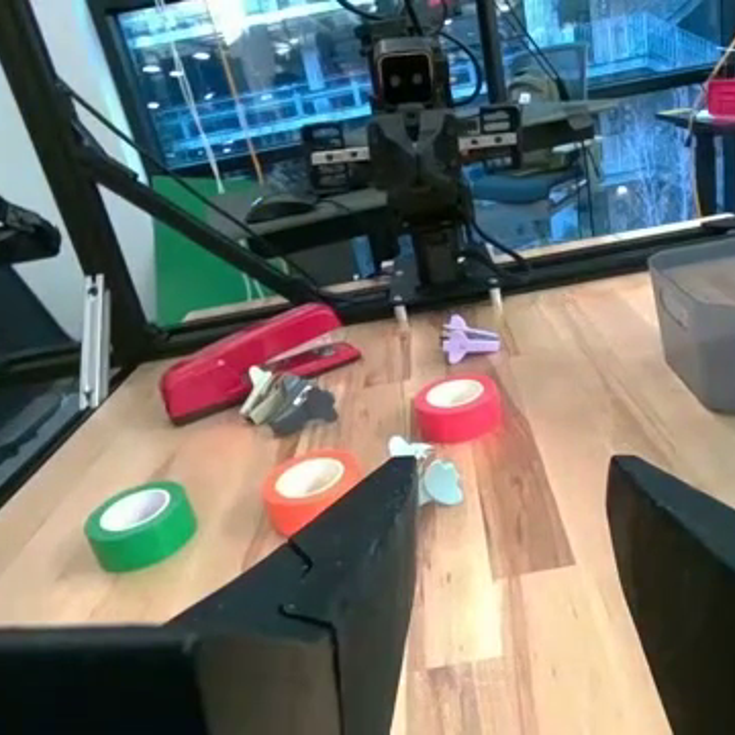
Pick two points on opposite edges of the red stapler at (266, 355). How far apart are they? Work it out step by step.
Actual size: about 16.7 cm
Opposite edges: (162, 394), (331, 332)
Size in pixels = sqrt((331 - 162)^2 + (394 - 332)^2) = 180 px
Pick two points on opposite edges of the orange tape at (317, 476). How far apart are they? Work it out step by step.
Actual size: about 6.5 cm
Opposite edges: (268, 514), (346, 451)
Size in pixels = sqrt((346 - 268)^2 + (514 - 451)^2) = 100 px
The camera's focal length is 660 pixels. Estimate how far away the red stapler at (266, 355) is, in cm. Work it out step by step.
Depth = focal length * actual size / size in pixels = 660 * 16.7 / 180 = 61.2 cm
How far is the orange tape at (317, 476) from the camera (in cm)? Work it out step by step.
Depth = focal length * actual size / size in pixels = 660 * 6.5 / 100 = 42.9 cm
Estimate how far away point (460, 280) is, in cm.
75.4
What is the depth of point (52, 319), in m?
3.412
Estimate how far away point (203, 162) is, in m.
3.602
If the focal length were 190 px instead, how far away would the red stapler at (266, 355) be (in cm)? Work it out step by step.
Depth = focal length * actual size / size in pixels = 190 * 16.7 / 180 = 17.6 cm
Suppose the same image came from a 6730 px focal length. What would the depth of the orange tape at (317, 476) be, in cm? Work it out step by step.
Depth = focal length * actual size / size in pixels = 6730 * 6.5 / 100 = 437.4 cm
